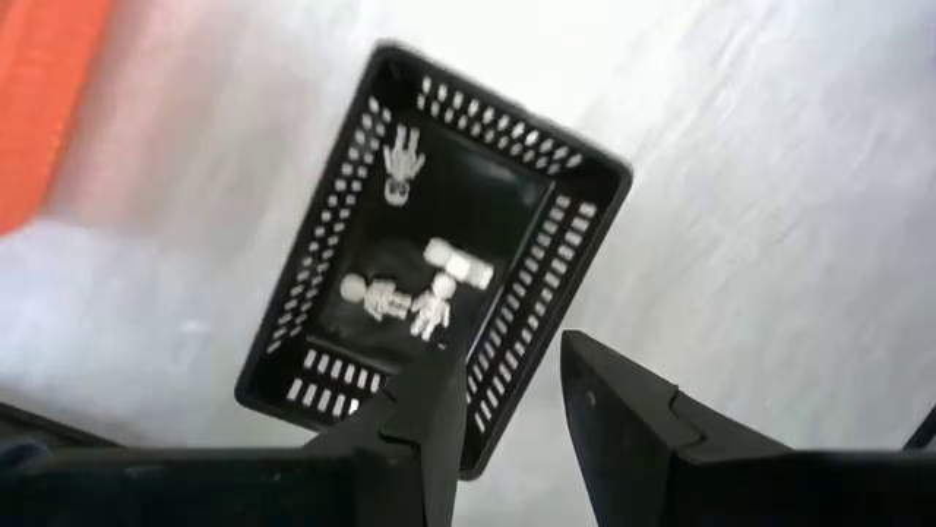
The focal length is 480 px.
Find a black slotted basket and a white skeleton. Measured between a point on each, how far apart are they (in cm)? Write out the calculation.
Black slotted basket: at (518, 191), depth ≈ 23.5 cm
White skeleton: at (430, 306), depth ≈ 23.5 cm
Offset in the image plane ≈ 7.2 cm
Depth offset = 23.5 - 23.5 = 0.0 cm
Straight-line distance = √(offset in the image plane² + depth offset²) = √(7.2² + 0.0²) = 7.2 cm
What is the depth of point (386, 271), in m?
0.24
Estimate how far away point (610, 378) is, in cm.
7.9
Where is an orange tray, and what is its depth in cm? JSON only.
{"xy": [50, 28], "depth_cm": 16.6}
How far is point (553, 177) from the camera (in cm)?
23.1
